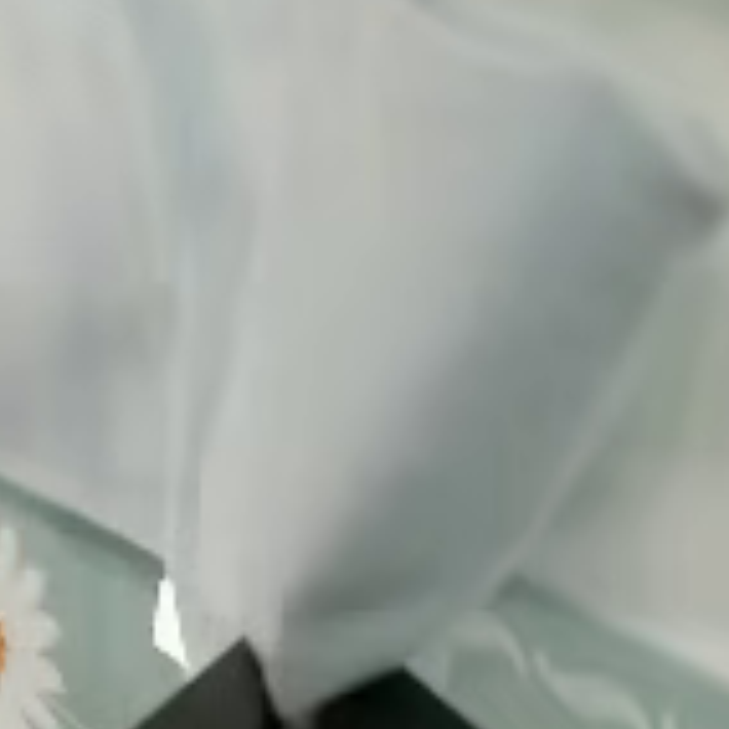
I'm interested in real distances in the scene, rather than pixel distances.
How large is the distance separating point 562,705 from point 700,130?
0.142 metres

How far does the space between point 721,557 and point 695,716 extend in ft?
0.126

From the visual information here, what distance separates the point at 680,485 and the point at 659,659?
0.138ft

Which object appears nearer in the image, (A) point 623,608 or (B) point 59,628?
(A) point 623,608

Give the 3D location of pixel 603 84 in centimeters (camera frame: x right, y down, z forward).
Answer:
(5.3, -6.2, 26.9)

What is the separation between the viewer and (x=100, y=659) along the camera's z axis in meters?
0.439

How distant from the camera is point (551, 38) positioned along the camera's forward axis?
10.91 inches

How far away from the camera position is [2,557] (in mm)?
480

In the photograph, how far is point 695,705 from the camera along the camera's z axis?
26.9 centimetres

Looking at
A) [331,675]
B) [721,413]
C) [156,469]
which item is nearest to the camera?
[331,675]

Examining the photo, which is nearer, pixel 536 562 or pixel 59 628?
pixel 536 562

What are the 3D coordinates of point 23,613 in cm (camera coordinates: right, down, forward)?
(-14.1, 10.3, 47.5)

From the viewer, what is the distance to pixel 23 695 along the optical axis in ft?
1.585

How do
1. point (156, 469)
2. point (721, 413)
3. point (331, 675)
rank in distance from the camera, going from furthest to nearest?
point (156, 469) > point (721, 413) > point (331, 675)

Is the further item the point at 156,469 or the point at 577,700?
the point at 156,469

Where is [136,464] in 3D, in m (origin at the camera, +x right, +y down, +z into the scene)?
(-0.082, 0.036, 0.415)

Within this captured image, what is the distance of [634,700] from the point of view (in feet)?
0.919

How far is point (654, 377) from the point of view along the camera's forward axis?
0.270 m

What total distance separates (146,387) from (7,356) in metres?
0.086

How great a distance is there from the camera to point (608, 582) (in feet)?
0.925

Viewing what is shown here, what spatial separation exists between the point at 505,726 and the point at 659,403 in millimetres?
99

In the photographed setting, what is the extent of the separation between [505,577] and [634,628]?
0.124 feet

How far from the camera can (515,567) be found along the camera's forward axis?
30.2 cm
